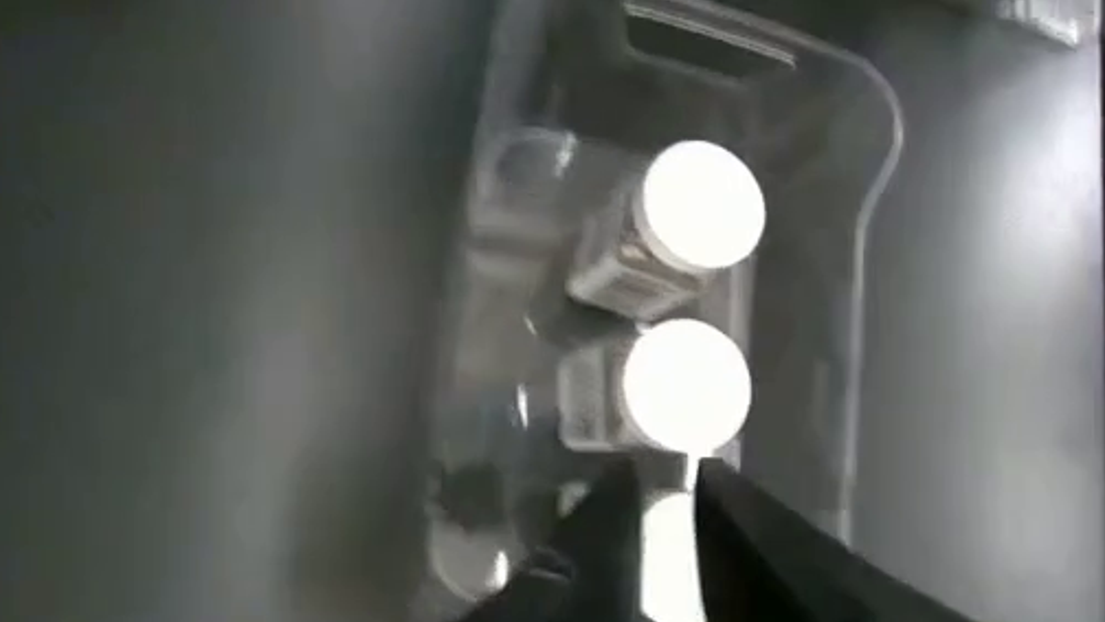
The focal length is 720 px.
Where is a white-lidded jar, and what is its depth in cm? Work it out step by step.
Position in the image: (677, 227)
Endpoints: (622, 192), (706, 279)
Size in pixels = sqrt((706 - 622)^2 + (279 - 192)^2) = 121 px
Actual size: about 4.5 cm
Distance = focal length * actual size / size in pixels = 720 * 4.5 / 121 = 26.8 cm
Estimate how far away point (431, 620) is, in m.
0.315
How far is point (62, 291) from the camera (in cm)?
28.6
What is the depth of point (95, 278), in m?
0.290
